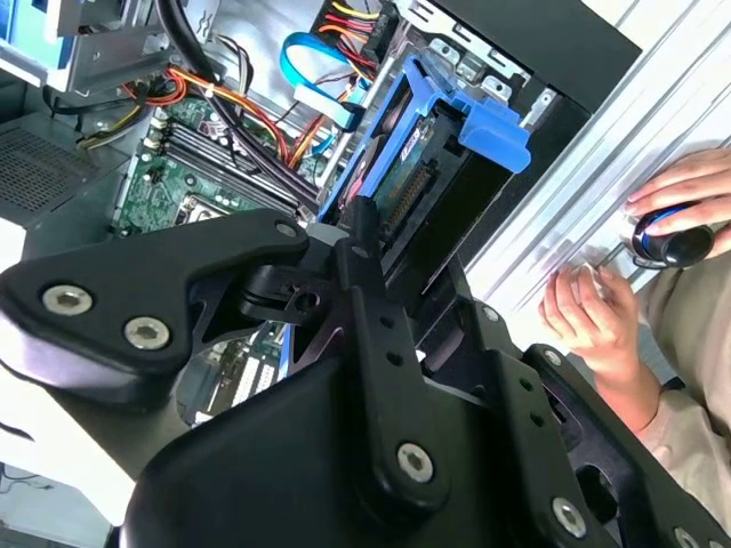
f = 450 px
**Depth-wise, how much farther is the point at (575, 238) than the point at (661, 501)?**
38.0 centimetres behind.

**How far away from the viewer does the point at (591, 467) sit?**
10.2 centimetres from the camera.

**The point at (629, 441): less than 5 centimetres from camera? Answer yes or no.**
No

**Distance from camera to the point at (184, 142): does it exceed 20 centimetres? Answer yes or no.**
Yes

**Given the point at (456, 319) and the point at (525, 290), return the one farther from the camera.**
I think the point at (525, 290).

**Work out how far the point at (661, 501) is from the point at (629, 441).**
It comes to 1.5 centimetres.

